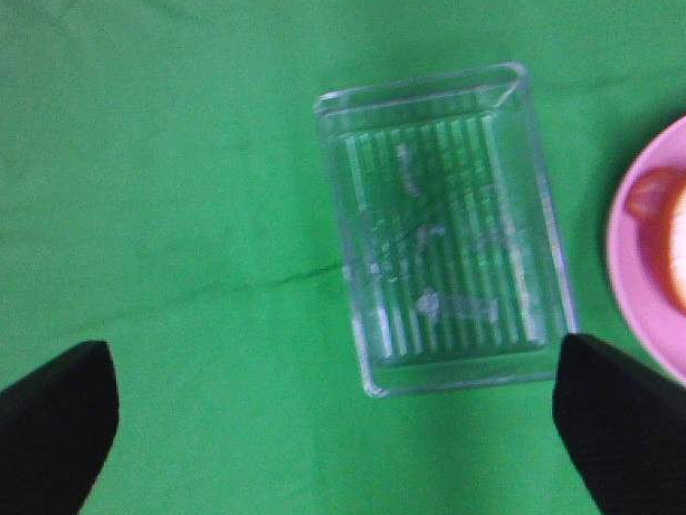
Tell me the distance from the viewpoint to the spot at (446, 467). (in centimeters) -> 39.4 centimeters
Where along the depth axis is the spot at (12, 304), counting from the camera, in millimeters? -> 407 millimeters
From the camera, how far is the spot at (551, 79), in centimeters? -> 38.2 centimeters
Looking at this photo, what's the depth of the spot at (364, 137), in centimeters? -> 38.9 centimeters
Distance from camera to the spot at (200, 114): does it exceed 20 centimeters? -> yes
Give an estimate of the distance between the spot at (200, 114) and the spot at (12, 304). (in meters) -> 0.196 meters
